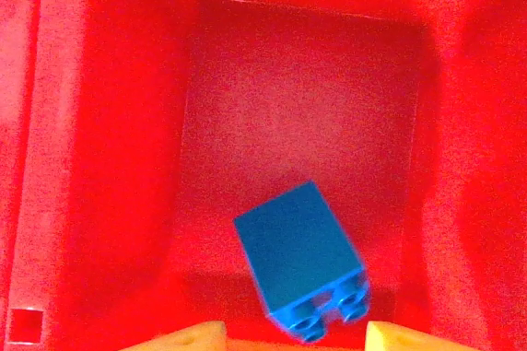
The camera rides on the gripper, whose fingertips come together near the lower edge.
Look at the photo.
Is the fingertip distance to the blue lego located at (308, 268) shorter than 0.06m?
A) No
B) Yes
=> B) Yes
